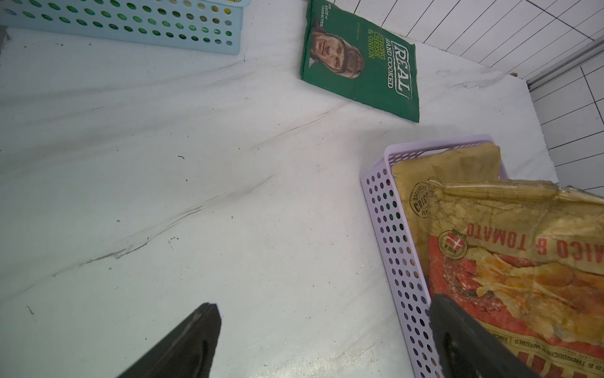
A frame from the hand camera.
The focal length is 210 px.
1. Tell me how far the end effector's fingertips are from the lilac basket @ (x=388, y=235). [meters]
~0.240 m
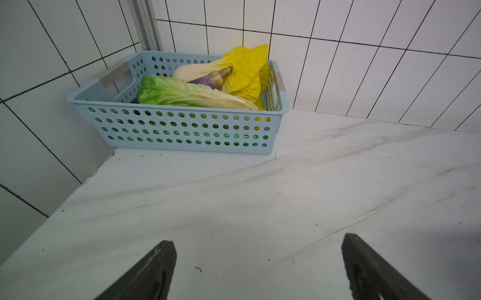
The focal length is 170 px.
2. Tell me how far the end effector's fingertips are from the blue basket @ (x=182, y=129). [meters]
~0.194 m
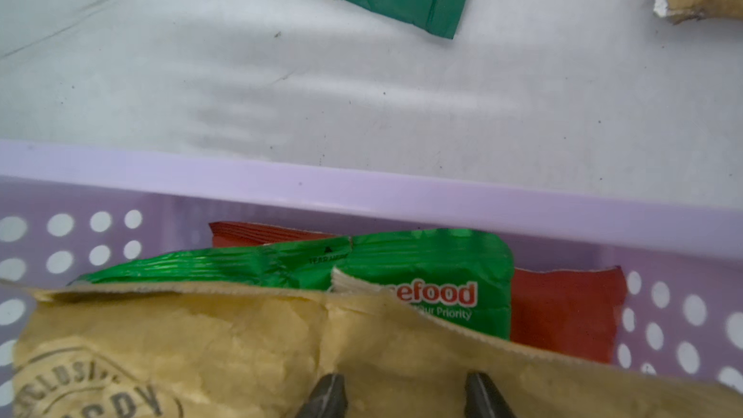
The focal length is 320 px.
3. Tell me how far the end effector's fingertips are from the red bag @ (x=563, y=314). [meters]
~0.079 m
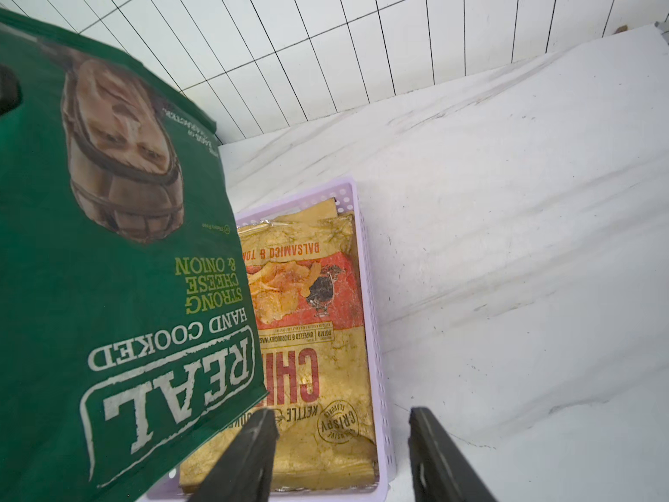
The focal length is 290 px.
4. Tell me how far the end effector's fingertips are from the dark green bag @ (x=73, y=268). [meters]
~0.134 m
